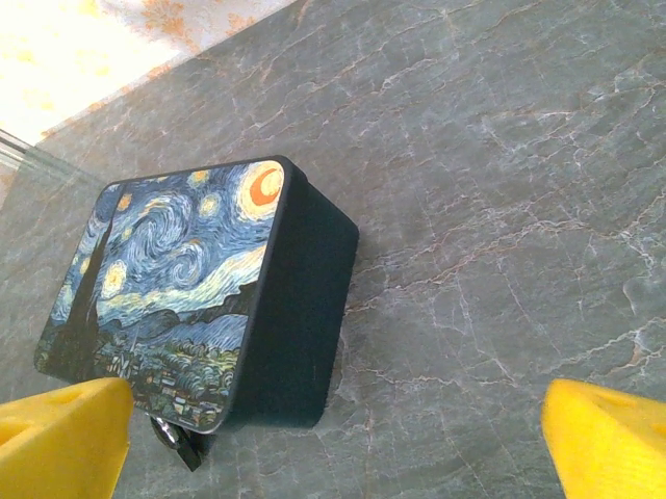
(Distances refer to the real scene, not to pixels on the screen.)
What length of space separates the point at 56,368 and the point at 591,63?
1.119 feet

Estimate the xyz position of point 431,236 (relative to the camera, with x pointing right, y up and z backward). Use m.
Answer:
(0.052, 0.005, -0.225)

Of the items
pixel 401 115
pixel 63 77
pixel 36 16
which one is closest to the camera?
pixel 401 115

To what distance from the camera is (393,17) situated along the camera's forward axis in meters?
0.312

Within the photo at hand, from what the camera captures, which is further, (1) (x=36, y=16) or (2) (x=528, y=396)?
(1) (x=36, y=16)

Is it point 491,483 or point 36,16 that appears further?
point 36,16

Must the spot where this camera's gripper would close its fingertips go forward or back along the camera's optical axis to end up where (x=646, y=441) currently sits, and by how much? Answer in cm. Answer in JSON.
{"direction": "back", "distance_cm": 2.9}

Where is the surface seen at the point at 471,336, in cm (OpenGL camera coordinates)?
(6.4, -4.3, -19.4)

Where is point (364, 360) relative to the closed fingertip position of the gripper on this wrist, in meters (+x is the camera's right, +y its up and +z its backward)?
(0.014, -0.026, -0.124)

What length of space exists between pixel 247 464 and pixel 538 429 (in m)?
0.156

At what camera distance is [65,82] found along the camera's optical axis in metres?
0.562

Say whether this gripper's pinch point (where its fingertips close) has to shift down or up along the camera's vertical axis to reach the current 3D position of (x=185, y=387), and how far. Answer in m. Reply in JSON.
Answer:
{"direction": "down", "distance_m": 0.026}

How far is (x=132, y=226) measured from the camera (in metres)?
0.244

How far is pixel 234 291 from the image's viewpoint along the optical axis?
0.589 feet

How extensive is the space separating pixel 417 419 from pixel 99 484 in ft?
0.474

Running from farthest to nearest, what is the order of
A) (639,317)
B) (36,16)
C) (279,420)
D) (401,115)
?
(36,16) > (401,115) > (279,420) > (639,317)

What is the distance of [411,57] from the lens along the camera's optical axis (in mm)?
286

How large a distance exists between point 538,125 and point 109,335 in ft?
0.839

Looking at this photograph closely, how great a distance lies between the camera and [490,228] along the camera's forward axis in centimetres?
21.0

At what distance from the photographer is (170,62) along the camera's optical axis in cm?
49.7

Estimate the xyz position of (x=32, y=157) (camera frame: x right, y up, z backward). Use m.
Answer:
(-0.471, 0.137, -0.623)

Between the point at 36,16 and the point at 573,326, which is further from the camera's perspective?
the point at 36,16

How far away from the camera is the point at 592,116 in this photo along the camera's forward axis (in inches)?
8.04

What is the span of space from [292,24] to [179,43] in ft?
0.624

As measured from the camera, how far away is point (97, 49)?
50.9 centimetres

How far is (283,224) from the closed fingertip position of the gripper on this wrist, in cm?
10.5

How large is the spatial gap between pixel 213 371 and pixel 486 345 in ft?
0.403
